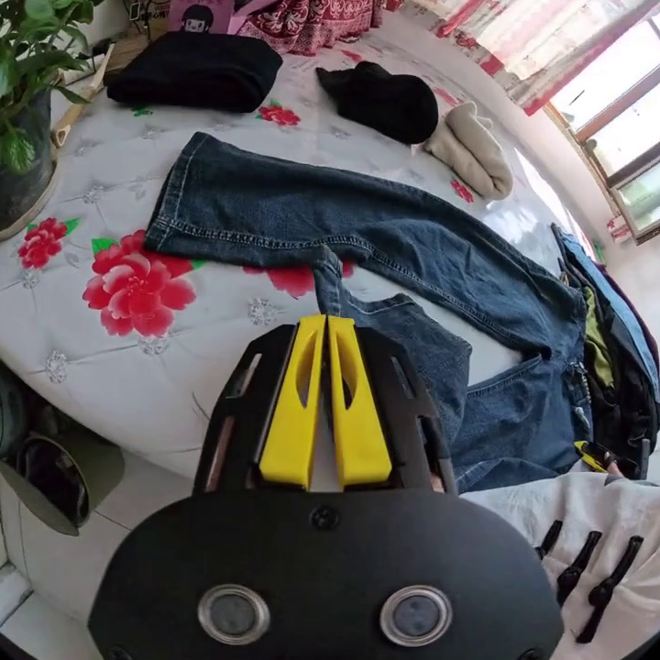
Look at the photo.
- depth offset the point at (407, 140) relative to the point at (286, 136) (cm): 13
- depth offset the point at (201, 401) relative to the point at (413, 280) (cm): -14
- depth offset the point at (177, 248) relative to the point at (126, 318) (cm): 4
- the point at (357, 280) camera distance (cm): 34
